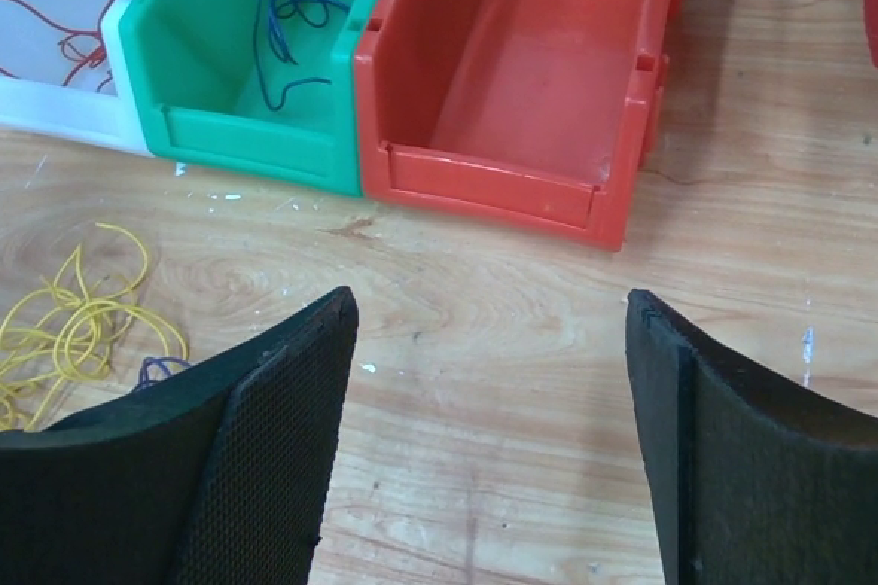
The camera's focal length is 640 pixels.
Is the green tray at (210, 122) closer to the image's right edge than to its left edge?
No

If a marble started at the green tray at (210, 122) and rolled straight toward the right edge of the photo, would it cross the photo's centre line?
Yes

